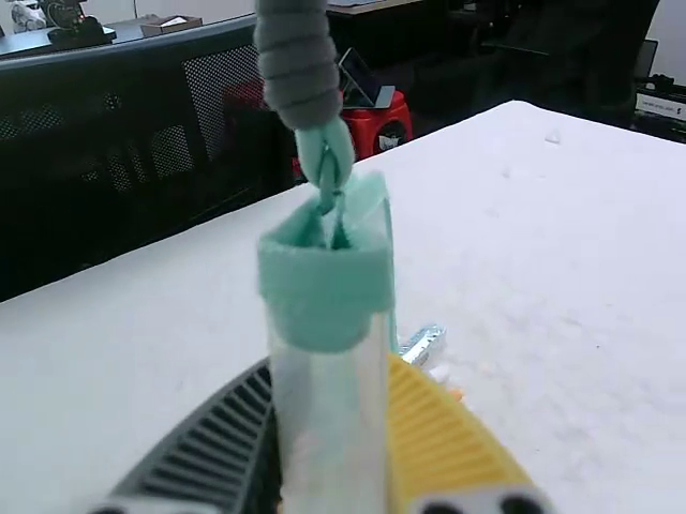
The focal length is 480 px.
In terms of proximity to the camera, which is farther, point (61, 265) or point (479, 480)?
point (61, 265)

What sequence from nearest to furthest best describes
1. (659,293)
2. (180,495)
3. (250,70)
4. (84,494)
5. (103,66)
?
(180,495), (84,494), (659,293), (103,66), (250,70)

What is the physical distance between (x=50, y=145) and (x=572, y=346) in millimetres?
520

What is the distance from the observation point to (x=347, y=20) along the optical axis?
73.10 inches

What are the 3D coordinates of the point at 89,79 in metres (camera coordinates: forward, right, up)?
(0.468, -0.244, 0.170)

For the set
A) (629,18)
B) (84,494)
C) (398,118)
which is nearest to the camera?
(84,494)

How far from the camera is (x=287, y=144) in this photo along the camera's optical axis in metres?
0.684

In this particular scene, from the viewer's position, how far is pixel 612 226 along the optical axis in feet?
1.499

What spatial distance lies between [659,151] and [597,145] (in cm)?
6.7

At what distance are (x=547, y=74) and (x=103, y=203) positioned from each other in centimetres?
159.0

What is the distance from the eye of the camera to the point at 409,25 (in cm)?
201.4

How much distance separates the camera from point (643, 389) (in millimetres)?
307

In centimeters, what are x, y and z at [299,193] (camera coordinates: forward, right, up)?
(58.1, -5.2, 7.6)

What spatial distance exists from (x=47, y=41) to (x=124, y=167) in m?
0.655

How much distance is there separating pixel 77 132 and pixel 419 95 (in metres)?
1.610

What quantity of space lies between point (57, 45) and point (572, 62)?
1515 millimetres

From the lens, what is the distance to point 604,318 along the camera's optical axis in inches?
14.24

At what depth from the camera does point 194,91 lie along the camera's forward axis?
21.64 inches

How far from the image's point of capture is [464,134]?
0.671 meters

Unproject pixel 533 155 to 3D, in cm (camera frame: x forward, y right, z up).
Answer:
(59.7, 23.5, 12.4)

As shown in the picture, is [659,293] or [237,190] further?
[237,190]

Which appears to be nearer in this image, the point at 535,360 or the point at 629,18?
the point at 535,360

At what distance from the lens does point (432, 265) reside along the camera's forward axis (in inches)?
17.17
